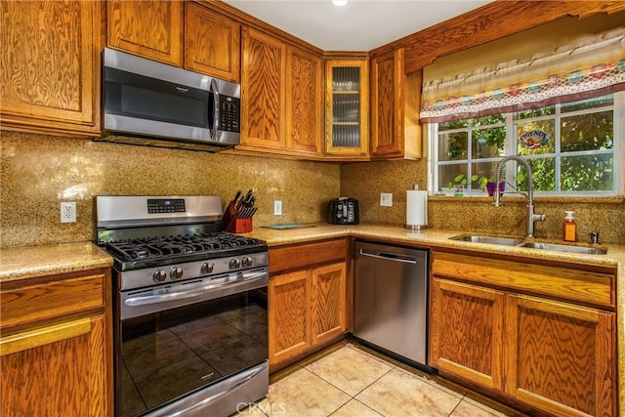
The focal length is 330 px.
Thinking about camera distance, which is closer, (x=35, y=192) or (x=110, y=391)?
(x=110, y=391)

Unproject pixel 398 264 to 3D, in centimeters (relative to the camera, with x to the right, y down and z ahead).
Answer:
(57, 36, 213)

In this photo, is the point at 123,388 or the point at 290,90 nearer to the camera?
the point at 123,388

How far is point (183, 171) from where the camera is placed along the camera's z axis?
2164 millimetres

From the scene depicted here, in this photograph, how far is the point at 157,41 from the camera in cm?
177

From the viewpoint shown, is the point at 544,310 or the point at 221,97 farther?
the point at 221,97

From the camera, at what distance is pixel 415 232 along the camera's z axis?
90.5 inches

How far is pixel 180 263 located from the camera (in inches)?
58.8

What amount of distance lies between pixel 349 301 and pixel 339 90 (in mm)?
1699

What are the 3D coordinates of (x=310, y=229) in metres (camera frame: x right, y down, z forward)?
(-0.02, 0.16, 2.41)

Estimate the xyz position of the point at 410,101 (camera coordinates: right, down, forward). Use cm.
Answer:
(77, -84, 255)

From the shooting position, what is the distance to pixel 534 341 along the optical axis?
5.32 feet

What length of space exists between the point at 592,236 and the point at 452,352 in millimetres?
1023

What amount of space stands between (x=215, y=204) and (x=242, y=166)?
15.7 inches

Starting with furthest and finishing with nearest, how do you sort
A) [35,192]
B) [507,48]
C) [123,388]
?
[507,48]
[35,192]
[123,388]

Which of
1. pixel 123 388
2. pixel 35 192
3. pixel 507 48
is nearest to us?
pixel 123 388

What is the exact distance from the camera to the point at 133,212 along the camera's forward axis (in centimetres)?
190

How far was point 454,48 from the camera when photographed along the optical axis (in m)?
2.23

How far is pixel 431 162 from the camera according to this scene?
8.79 feet

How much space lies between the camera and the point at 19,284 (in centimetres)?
116

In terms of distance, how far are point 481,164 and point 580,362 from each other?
1.43m

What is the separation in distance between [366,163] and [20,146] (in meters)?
2.39

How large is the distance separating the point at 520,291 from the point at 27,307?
7.05ft
